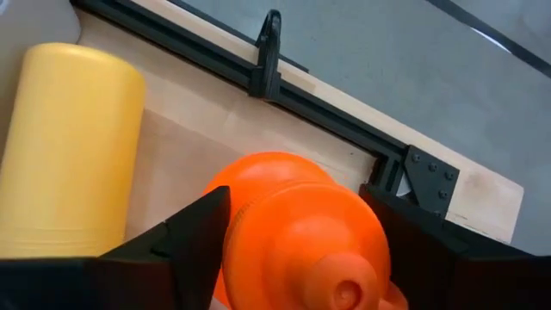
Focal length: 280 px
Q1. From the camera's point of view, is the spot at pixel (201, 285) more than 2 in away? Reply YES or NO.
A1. YES

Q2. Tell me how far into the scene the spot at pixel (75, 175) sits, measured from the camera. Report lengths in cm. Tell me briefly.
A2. The depth of the spot at pixel (75, 175) is 16.1 cm.

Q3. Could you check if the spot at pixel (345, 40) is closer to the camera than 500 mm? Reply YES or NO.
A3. NO

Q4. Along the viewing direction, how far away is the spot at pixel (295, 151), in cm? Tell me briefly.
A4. The estimated depth of the spot at pixel (295, 151) from the camera is 26.0 cm.

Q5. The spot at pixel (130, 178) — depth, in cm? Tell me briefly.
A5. The z-distance from the camera to the spot at pixel (130, 178) is 19.5 cm.

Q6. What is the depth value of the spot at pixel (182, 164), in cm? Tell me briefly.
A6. In camera coordinates, the spot at pixel (182, 164) has a depth of 23.8 cm.

